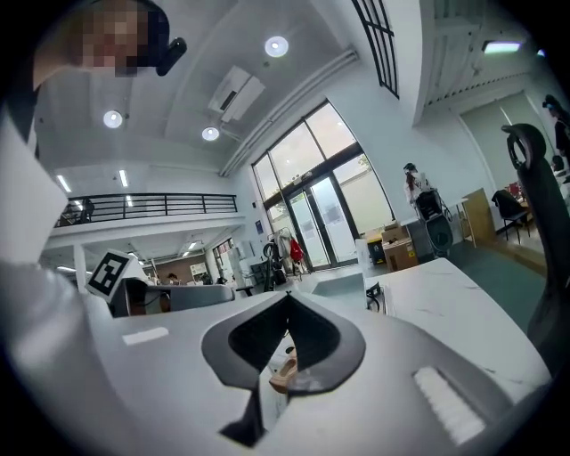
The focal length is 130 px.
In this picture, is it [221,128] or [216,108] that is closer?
[216,108]

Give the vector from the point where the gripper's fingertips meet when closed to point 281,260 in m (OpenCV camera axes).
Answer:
(-0.120, 0.844, 3.314)

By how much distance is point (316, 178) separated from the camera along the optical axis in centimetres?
331.1

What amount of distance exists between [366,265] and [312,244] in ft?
4.970

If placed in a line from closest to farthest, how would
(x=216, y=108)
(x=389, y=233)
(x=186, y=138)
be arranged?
(x=389, y=233)
(x=216, y=108)
(x=186, y=138)

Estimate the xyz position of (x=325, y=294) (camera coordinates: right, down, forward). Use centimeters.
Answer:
(12.9, 22.8, 41.1)

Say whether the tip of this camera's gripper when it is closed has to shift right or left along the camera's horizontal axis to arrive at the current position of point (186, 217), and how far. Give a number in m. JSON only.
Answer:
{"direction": "left", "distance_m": 2.895}

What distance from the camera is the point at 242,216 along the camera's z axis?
15.680 ft

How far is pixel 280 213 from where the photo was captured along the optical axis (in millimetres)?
4179

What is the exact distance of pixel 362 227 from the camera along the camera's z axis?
278.0 cm

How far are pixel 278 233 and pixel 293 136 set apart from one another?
2.918 metres

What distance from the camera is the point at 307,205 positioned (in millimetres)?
3590

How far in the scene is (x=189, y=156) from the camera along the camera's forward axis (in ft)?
12.131

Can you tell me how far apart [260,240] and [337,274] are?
261.1 centimetres

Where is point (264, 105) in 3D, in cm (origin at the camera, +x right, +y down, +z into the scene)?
(-67.8, -360.2, 319.9)

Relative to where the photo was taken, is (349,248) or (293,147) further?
(293,147)

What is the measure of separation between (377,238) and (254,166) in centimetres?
445.3

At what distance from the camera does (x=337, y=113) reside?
2702 mm

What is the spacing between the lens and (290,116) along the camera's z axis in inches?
126.03

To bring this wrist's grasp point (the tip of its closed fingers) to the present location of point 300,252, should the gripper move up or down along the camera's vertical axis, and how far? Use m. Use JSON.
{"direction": "down", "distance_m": 0.607}

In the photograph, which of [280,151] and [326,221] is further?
[280,151]

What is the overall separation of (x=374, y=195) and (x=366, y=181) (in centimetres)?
35.8

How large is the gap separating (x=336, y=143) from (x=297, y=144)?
3.797ft

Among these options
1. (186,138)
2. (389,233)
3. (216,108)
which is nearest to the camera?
(389,233)

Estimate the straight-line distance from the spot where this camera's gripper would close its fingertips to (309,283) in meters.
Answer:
2.969

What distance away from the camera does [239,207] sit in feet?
15.922

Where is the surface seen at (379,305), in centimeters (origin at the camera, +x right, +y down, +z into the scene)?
(23.5, 20.2, 27.0)
